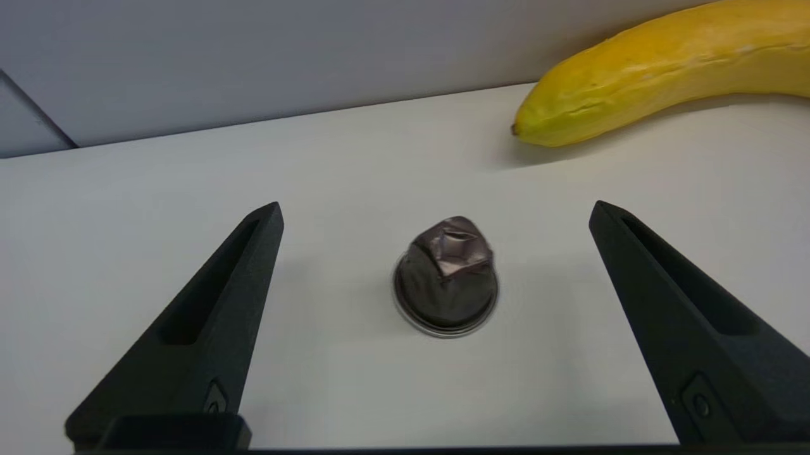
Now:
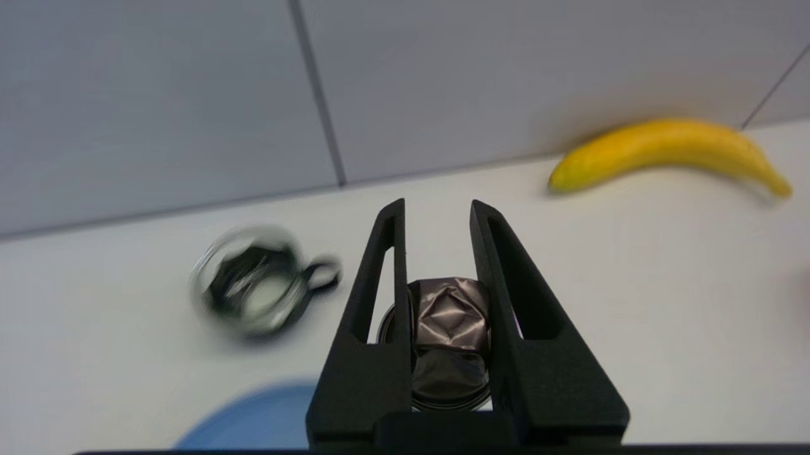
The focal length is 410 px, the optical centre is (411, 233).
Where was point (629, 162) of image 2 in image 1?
[685, 86]
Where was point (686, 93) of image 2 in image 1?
out of view
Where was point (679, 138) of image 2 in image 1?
[791, 33]
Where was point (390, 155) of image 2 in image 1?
[159, 68]
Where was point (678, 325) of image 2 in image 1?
out of view
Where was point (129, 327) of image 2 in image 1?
out of view
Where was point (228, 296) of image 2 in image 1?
out of view
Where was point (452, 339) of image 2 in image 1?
moved
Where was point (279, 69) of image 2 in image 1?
out of view
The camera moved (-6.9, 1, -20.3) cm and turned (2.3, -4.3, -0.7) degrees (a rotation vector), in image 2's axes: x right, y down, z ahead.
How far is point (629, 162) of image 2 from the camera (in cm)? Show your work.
Same point in image 1: (685, 86)
Lens distortion: small
Without the rotation = (685, 86) rotated by (-2.3, 4.3, 0.7) degrees = (729, 100)
Parallax in x = 729 - 629 = 100 px
Pixels from centre = 729 - 411 = 318 px
Depth = (focal length * move right - pixels from centre * move ahead) / parallax = (410 * (-6.9) - 318 * (-20.3)) / 100 = (-2829 - (-6455.4)) / 100 = 3626.4 / 100 = 36.3 cm
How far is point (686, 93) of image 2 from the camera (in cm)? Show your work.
Same point in image 1: out of view, so can't triangulate
Depth: about 36.9 cm
